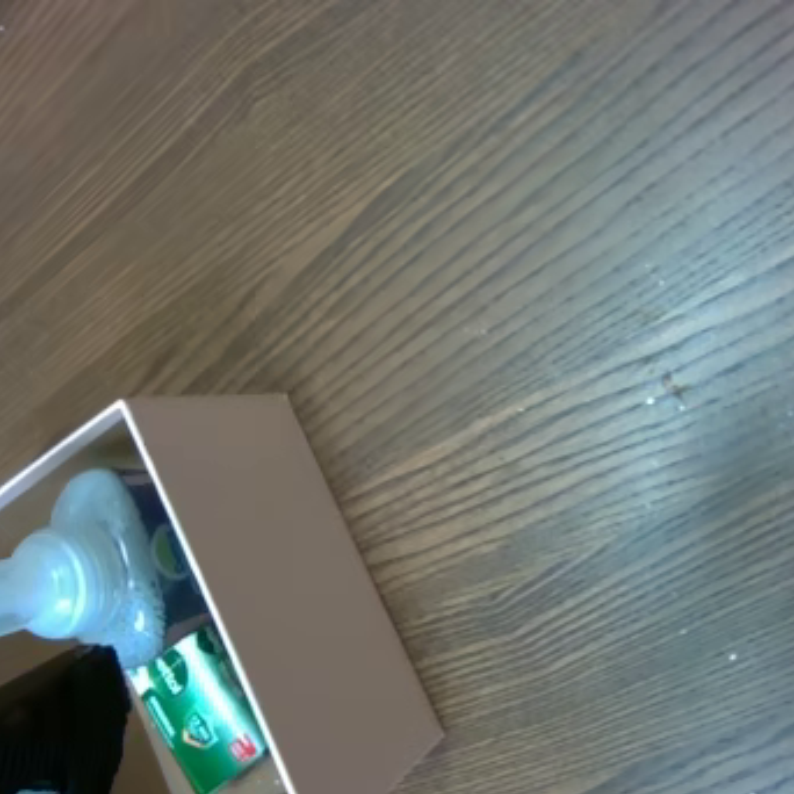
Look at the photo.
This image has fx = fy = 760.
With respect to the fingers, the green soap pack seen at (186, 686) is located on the left.
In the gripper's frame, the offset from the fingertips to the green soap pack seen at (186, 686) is 14.9 centimetres to the left, 21.8 centimetres down and 22.2 centimetres forward.
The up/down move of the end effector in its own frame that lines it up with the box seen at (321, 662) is 15.1 centimetres down.
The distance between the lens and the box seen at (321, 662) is 31.0 centimetres.
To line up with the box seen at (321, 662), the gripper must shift left.
